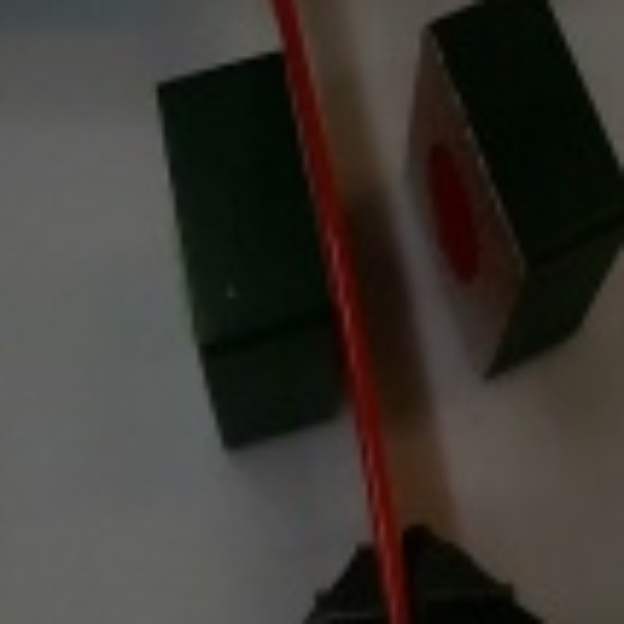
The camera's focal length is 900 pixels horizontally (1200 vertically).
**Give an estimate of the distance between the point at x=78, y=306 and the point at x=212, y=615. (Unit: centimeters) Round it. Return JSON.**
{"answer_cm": 5}

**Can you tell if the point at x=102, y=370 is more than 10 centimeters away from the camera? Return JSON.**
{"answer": true}

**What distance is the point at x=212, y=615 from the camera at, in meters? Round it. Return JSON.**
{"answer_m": 0.14}

